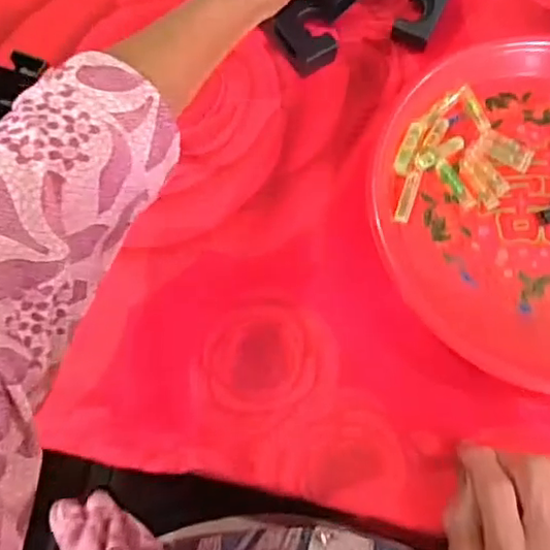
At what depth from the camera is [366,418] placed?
0.39 meters

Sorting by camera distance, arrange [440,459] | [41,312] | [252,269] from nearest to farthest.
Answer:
[41,312] → [440,459] → [252,269]

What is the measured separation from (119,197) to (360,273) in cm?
17.6

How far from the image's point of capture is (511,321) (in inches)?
15.60

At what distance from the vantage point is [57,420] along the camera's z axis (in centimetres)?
40.4

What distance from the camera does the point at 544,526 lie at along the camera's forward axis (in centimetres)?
32.8

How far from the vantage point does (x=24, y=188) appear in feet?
0.84

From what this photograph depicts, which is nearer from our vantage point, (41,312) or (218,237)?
(41,312)

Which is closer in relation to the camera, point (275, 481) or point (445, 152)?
point (275, 481)

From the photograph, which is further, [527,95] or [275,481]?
[527,95]

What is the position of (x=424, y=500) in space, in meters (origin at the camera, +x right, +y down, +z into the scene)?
(0.089, 0.131, 0.379)

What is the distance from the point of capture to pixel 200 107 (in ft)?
1.50

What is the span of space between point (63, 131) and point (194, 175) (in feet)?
0.59

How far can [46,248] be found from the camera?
0.857 ft

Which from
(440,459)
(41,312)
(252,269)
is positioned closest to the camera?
(41,312)

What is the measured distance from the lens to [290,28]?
0.42m

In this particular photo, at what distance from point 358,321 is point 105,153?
0.20 metres

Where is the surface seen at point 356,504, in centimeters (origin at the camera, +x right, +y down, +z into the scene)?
(4.9, 13.3, 38.3)

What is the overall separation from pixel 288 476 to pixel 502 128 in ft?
0.93

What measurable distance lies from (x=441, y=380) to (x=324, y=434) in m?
0.08

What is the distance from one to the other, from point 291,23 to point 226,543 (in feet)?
1.13

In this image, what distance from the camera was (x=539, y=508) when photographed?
33.1cm

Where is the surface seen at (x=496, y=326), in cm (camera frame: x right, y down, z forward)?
(14.3, 3.3, 39.4)
